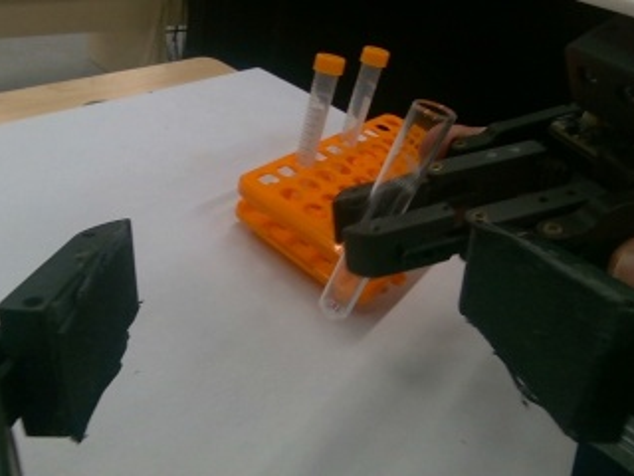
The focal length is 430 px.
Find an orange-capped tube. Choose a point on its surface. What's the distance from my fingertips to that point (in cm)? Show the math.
Where the fingertips would meet: pixel (293, 245), depth ~ 11.2 cm
Orange-capped tube: pixel (329, 64), depth ~ 30.7 cm
Forward = object depth - fingertip depth = 30.7 - 11.2 = 19.5 cm
Right of the fingertips ~ 4.3 cm
Down from the fingertips ~ -12.6 cm
Total distance = sqrt(forward**2 + right**2 + down**2) = sqrt(19.5**2 + 4.3**2 + (-12.6)**2) = 23.6 cm
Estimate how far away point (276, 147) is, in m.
0.457
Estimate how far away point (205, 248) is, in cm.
32.5
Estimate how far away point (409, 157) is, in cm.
14.8
